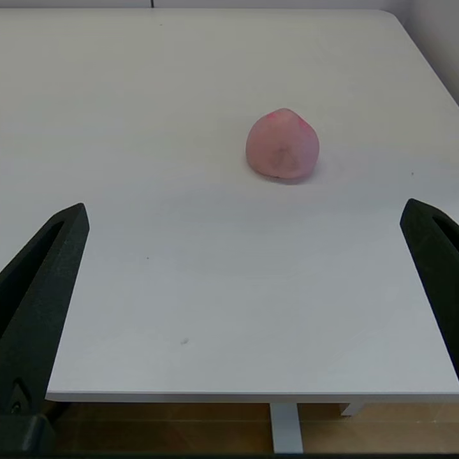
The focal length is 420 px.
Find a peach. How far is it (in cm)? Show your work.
Position in the image: (283, 144)
Opposite edges: (248, 135), (319, 153)
Apparent size = √((319 - 248)² + (153 - 135)²) = 73 px
True size ≈ 6.8 cm
Depth = focal length × true size / apparent size = 420 × 6.8 / 73 = 39.1 cm
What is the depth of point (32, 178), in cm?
37.0
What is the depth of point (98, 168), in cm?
38.3
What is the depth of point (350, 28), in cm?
63.7
